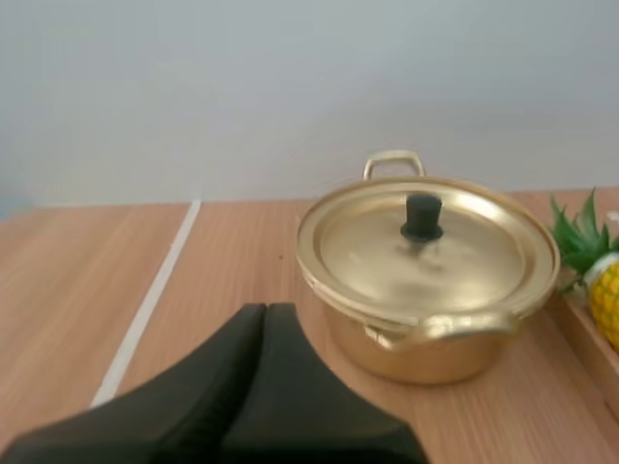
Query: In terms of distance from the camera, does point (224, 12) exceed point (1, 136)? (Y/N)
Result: N.
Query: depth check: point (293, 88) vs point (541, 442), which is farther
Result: point (293, 88)
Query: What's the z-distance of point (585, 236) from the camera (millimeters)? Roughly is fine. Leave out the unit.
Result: 296
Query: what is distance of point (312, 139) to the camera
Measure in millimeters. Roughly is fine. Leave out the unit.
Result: 463
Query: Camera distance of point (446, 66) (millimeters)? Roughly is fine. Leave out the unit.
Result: 418
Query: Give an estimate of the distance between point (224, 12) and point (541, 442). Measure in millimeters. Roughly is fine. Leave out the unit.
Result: 419
